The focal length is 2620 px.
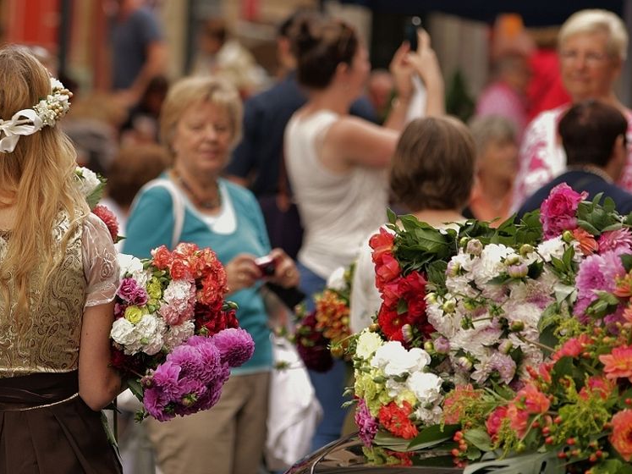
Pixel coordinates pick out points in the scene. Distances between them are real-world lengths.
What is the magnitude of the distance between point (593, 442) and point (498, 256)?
1.12 metres

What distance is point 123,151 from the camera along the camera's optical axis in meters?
15.1

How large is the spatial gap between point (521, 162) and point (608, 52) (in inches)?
31.8

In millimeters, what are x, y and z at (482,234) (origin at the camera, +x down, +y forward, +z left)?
(-8, 7443, -473)

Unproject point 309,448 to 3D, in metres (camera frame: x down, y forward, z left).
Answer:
(0.94, 11.65, 0.03)

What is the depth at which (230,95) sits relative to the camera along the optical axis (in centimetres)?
1173

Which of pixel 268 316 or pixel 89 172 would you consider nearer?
pixel 89 172

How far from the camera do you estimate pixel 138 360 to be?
24.9ft

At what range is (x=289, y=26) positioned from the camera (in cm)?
1606

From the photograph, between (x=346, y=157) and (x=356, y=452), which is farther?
(x=346, y=157)

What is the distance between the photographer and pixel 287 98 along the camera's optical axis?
52.1ft

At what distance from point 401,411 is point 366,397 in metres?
0.29

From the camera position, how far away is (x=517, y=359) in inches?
277

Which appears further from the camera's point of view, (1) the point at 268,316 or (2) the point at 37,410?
(1) the point at 268,316

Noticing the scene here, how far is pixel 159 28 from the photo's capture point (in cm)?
2580

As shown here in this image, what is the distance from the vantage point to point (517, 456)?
619cm

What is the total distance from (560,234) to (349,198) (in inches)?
218

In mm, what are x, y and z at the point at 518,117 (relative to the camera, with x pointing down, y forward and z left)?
(-998, 21865, -1686)

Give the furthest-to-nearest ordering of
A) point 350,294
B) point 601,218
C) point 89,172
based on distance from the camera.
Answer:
point 350,294, point 89,172, point 601,218

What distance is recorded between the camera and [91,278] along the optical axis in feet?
24.0

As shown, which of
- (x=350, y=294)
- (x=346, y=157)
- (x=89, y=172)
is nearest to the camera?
(x=89, y=172)

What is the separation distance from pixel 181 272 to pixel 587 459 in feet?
6.46

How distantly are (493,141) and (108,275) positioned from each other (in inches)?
309
